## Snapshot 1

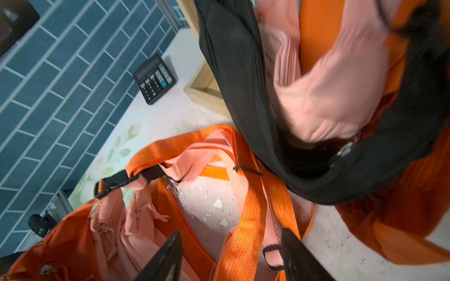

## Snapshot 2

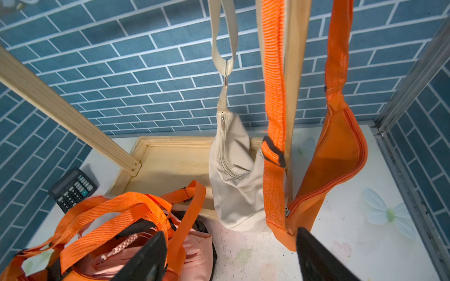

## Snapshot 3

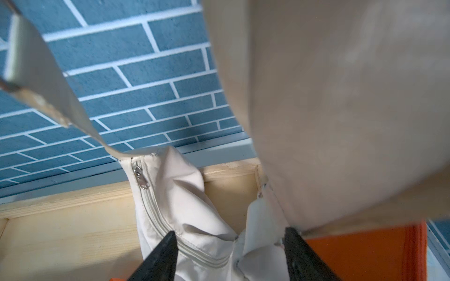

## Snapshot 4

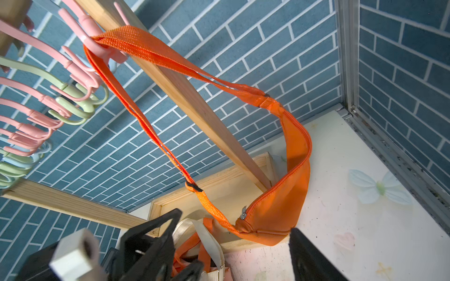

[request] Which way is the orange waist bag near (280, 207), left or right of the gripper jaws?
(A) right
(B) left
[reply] A
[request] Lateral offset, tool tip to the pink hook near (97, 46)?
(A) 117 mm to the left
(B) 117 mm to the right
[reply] A
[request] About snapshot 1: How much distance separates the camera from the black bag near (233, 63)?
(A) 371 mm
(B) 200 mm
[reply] B
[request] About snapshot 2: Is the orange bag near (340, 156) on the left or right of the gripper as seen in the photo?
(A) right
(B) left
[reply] A
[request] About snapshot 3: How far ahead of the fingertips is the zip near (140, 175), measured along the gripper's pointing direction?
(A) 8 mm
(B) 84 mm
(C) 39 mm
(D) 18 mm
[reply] B
